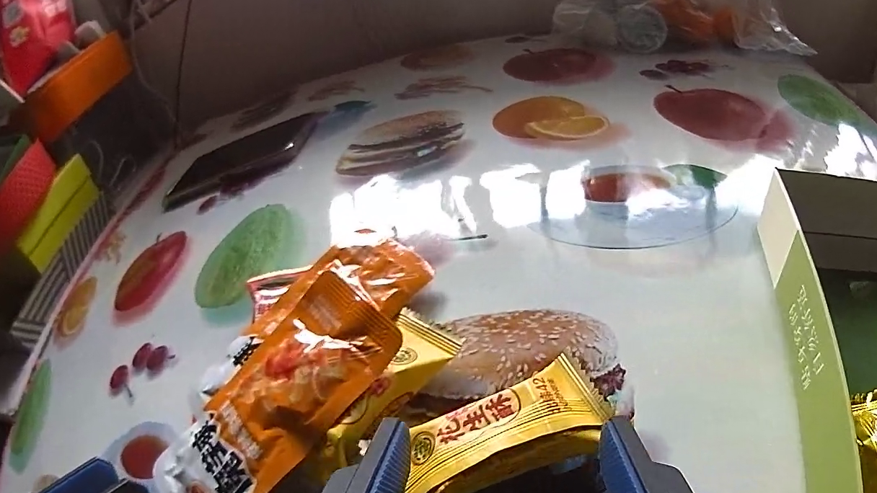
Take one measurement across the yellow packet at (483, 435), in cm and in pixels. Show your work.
Actual size ≈ 2.5 cm
Endpoints: (468, 405), (504, 478)
Size in pixels = √((504 - 468)² + (478 - 405)²) = 81 px
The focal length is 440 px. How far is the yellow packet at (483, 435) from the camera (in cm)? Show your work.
Depth = focal length × actual size / size in pixels = 440 × 2.5 / 81 = 13.6 cm
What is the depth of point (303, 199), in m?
0.271
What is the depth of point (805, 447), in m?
0.120
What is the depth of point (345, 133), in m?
0.324
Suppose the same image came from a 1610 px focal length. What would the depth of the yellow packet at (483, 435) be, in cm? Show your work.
Depth = focal length × actual size / size in pixels = 1610 × 2.5 / 81 = 49.7 cm
